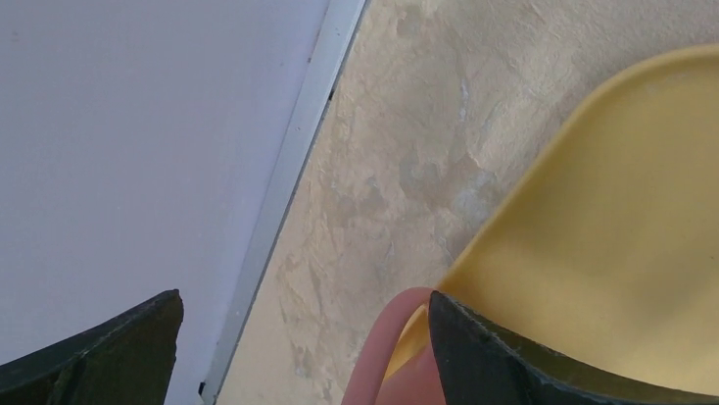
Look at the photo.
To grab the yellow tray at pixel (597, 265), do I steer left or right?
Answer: right
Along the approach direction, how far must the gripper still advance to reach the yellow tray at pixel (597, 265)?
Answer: 0.006m
